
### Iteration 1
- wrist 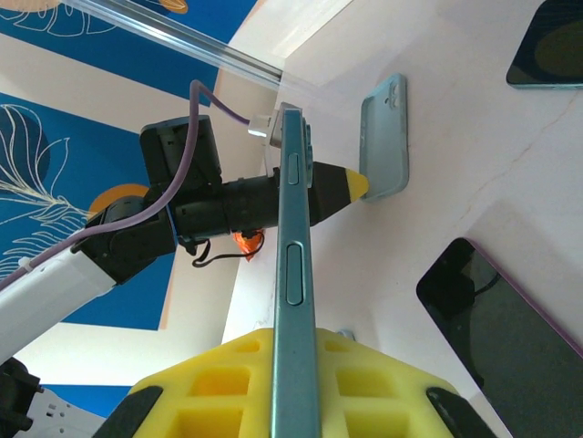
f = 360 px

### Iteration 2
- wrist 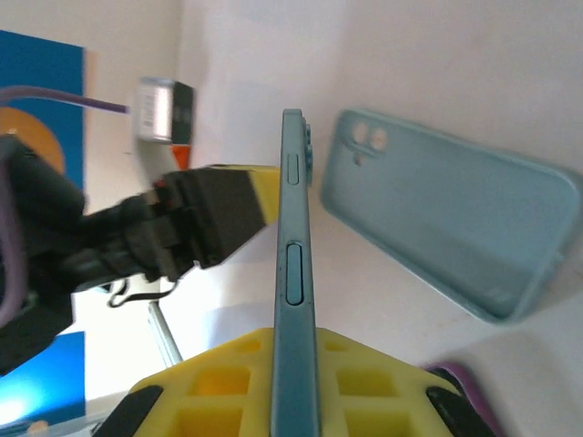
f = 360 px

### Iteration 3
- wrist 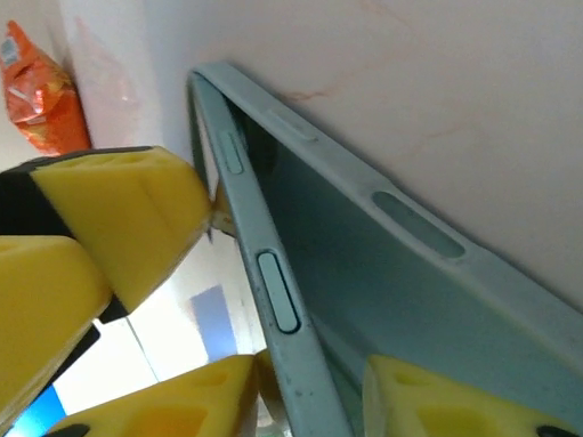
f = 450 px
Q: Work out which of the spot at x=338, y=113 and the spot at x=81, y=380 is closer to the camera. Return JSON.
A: {"result": "spot at x=338, y=113"}
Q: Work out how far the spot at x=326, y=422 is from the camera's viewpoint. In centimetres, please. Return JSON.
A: {"result_cm": 6.4}
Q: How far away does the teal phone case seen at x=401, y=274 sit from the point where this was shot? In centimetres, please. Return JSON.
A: {"result_cm": 10.2}
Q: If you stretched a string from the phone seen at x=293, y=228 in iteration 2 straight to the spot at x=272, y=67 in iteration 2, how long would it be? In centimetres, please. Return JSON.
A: {"result_cm": 28.1}
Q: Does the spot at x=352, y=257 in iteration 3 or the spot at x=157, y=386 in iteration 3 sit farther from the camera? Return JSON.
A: {"result": "spot at x=352, y=257 in iteration 3"}
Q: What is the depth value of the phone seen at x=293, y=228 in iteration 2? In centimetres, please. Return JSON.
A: {"result_cm": 9.2}
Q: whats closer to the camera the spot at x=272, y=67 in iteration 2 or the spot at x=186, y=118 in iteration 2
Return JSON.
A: {"result": "spot at x=186, y=118 in iteration 2"}
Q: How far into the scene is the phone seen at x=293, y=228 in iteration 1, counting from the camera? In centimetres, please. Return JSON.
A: {"result_cm": 9.2}
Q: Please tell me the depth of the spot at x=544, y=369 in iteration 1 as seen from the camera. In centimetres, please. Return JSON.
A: {"result_cm": 22.3}
